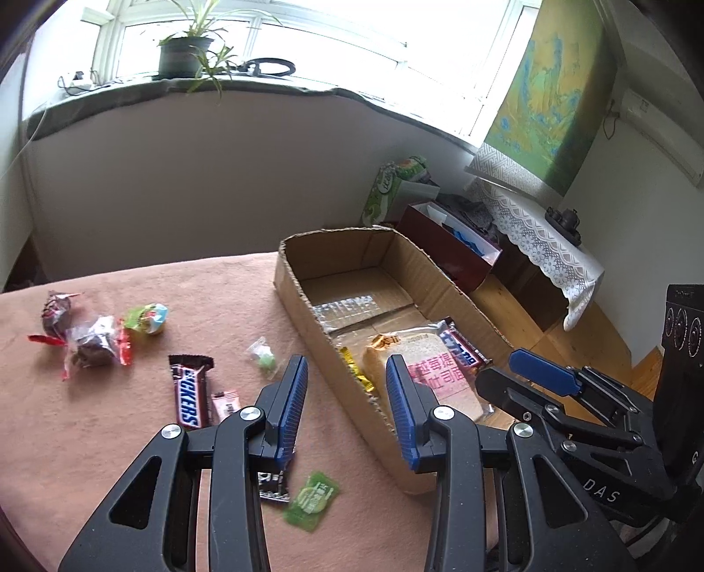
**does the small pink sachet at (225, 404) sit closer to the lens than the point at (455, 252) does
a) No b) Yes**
b) Yes

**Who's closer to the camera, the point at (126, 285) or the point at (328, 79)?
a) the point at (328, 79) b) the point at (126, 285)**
b) the point at (126, 285)

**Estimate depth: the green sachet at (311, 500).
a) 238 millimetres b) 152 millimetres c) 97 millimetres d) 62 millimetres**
b) 152 millimetres

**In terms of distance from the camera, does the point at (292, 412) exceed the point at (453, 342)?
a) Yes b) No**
b) No

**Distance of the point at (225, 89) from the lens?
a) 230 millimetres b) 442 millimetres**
b) 442 millimetres

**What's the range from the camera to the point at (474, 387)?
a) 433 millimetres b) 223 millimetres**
b) 223 millimetres

